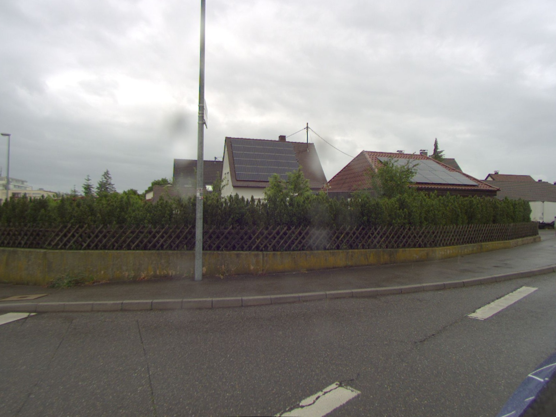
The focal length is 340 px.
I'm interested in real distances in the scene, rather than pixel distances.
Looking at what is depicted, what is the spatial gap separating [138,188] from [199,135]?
35.4 meters

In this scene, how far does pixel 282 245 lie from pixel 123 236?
12.4 ft

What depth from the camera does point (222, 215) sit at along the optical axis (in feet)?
27.2

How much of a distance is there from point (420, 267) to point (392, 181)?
7.04 metres

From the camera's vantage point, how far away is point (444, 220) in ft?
34.7

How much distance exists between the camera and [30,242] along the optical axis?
791cm

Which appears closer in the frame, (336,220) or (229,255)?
(229,255)

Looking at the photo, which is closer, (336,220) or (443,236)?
(336,220)

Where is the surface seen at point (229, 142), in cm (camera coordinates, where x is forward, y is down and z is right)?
(3309, -617, -471)

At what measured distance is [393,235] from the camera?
9.46 m

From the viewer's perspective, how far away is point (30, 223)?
7.93 metres

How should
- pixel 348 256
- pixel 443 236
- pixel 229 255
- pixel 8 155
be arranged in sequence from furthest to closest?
pixel 8 155 > pixel 443 236 > pixel 348 256 > pixel 229 255

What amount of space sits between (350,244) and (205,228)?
3850mm

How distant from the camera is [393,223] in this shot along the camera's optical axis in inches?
379

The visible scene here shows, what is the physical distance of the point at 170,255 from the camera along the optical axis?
7769 millimetres

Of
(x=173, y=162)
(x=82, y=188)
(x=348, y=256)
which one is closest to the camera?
(x=348, y=256)

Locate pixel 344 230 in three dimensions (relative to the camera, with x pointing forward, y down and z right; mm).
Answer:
(8720, 537, 1646)

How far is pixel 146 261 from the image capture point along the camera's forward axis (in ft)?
25.4

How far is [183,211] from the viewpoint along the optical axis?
832 cm

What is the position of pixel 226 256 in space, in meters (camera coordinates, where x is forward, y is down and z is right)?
(7.83, 1.06, -1.17)

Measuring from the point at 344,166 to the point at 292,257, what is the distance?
16.6 m

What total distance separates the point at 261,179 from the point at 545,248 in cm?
2192

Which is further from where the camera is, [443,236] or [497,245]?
[497,245]
